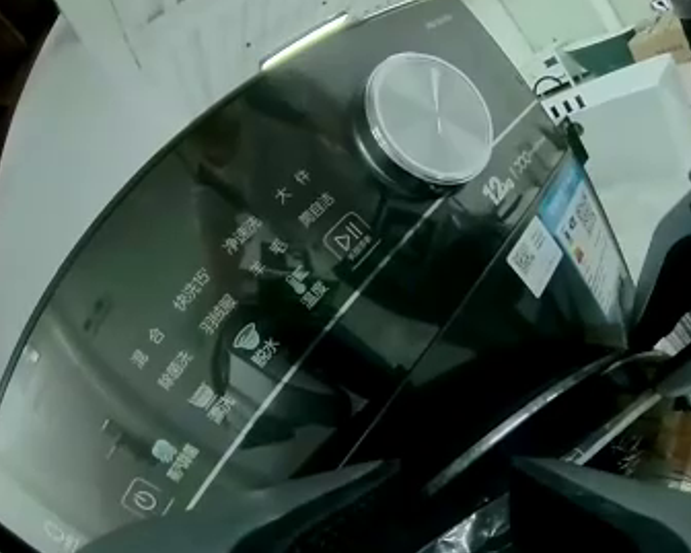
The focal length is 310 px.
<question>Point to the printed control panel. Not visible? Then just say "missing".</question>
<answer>x=227, y=325</answer>
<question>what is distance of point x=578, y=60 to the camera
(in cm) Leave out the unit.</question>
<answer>276.7</answer>
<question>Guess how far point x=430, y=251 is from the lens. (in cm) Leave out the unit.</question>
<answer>14.1</answer>
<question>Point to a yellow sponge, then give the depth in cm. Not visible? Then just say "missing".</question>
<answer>missing</answer>
